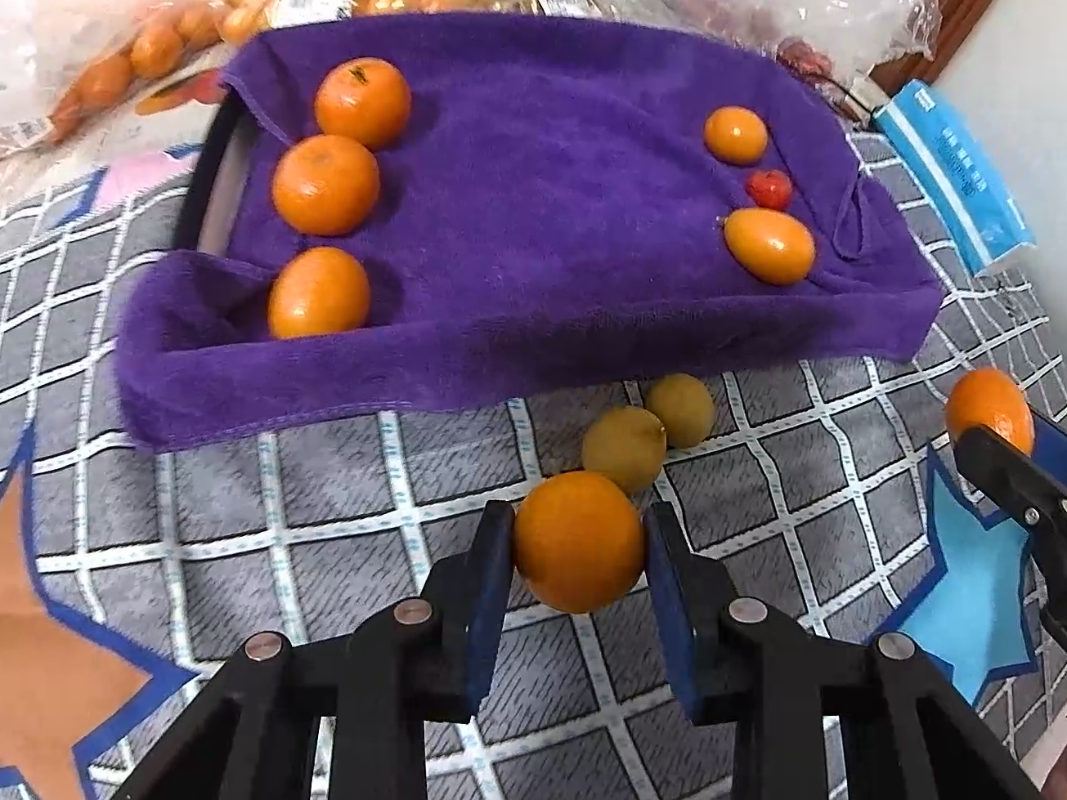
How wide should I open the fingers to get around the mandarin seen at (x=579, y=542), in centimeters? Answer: 2.9cm
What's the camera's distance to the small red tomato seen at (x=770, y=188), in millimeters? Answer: 220mm
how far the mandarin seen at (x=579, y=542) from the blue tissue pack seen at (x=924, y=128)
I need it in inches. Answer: 15.6in
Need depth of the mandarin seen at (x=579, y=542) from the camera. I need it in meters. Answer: 0.102m
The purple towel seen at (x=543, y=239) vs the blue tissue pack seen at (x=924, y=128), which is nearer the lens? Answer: the purple towel
